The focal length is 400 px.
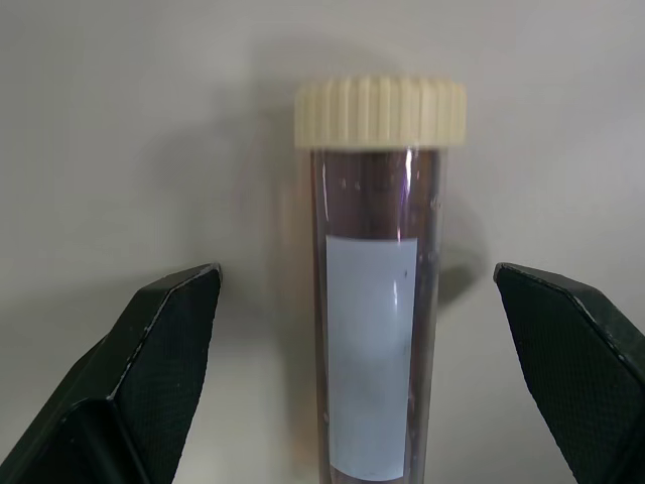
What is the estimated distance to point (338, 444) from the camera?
0.090 metres

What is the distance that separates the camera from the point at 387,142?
73mm

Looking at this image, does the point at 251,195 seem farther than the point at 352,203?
Yes

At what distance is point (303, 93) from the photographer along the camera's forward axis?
0.078 m

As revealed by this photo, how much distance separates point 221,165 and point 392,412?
0.228ft

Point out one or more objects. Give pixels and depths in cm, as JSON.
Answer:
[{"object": "dark maroon test tube", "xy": [370, 301], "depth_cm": 7.8}]

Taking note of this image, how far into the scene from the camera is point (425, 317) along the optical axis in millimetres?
83

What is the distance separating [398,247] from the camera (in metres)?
0.079

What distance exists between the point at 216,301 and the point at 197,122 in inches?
1.76

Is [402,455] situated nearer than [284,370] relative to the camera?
Yes

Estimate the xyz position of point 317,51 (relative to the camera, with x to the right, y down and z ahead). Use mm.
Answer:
(-1, -45, 94)

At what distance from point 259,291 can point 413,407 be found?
0.048 metres

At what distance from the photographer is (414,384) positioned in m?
0.085

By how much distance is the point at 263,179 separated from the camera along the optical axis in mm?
101

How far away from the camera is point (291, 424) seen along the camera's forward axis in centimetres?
11.9

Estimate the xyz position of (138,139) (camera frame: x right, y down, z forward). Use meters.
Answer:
(-0.045, -0.025, 0.096)

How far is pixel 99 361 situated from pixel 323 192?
0.161 ft
